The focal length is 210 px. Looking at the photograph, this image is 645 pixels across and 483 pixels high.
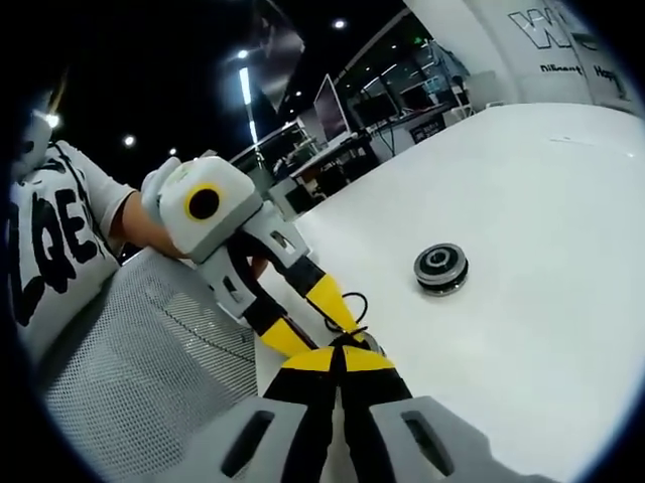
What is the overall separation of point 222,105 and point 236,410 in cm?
404.8

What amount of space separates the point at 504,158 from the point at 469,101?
224.2 cm

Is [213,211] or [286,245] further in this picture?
[286,245]

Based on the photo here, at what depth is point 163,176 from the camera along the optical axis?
0.12m

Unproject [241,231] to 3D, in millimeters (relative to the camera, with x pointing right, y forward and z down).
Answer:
(-71, 159, -12)

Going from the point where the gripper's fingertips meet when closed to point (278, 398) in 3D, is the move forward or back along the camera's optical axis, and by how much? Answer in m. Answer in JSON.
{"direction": "back", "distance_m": 0.069}

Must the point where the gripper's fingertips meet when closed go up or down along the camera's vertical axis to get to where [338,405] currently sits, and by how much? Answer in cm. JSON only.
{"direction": "down", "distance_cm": 4.1}

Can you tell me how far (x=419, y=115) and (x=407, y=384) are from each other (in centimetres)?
226.0

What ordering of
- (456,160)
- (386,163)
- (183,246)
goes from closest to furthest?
(183,246) → (456,160) → (386,163)

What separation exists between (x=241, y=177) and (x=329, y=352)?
4.98 inches

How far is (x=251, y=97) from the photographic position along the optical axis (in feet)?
9.49

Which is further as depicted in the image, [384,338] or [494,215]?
[494,215]

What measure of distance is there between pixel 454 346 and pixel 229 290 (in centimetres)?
15.7

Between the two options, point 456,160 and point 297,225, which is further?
point 297,225

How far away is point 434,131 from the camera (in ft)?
5.73

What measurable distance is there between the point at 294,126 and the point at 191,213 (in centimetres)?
510.9

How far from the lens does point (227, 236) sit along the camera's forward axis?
6.05 inches

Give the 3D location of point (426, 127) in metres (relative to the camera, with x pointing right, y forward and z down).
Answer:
(0.941, 1.716, -1.187)

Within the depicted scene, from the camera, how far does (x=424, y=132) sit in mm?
1738

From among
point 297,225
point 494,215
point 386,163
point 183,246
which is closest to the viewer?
point 183,246

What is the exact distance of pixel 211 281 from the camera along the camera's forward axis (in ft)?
0.47

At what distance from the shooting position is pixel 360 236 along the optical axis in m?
0.29

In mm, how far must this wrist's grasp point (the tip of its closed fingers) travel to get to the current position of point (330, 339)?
47

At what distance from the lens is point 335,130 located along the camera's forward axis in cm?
74.3

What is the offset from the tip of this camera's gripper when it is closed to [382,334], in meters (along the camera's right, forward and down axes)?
(0.034, 0.021, 0.003)

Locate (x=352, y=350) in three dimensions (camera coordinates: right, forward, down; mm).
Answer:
(11, 101, 54)

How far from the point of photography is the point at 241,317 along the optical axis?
132 mm
